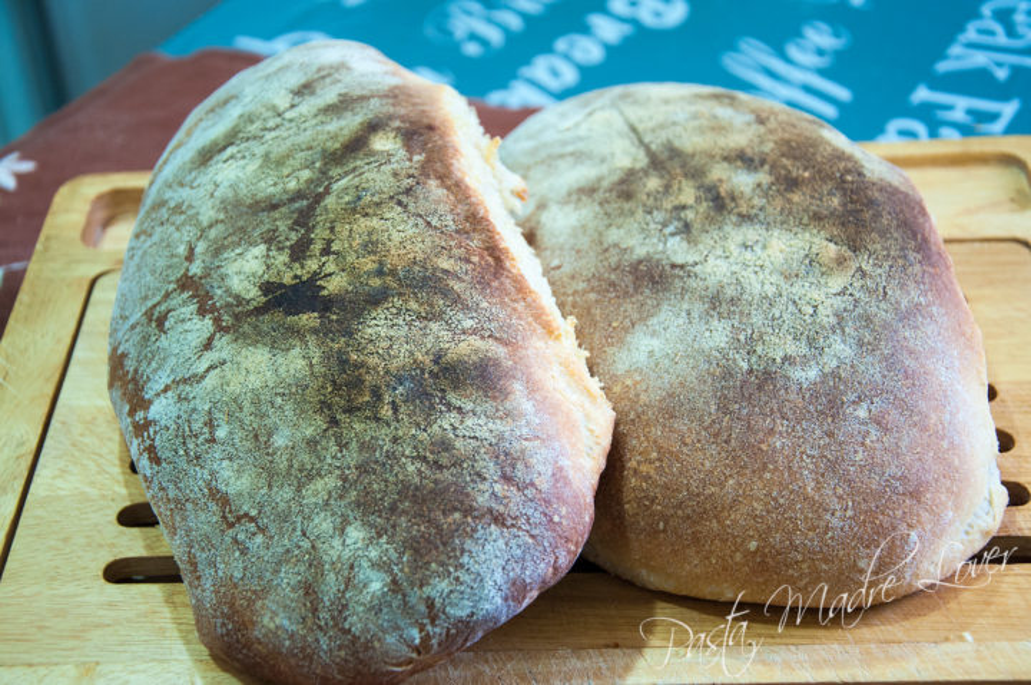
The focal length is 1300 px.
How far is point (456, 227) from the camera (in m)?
0.45
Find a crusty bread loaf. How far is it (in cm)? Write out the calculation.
Position in the image: (763, 347)
Edge pixels: (609, 89), (901, 592)
Apparent size = sqrt((901 - 609)^2 + (592 - 89)^2) = 582 px
Real size ≈ 21.0 cm
Distance = focal length * real size / apparent size = 1300 * 21.0 / 582 = 46.9 cm
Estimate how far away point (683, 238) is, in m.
0.49
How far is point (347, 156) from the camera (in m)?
0.47
